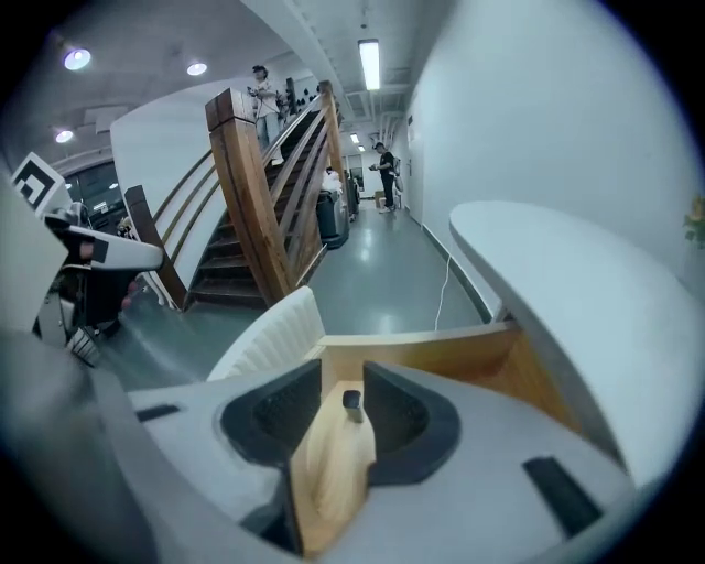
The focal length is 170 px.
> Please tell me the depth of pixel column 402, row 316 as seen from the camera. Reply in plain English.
40.0 inches or so.
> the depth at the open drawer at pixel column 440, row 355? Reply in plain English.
Roughly 7.0 inches from the viewpoint.
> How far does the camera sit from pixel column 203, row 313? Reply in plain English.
Roughly 51.3 inches.
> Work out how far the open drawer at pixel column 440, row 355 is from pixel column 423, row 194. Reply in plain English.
roughly 103.1 inches
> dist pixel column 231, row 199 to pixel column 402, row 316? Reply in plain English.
About 44.5 inches.
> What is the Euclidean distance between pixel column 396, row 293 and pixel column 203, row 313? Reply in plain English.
Looks like 69.2 inches.
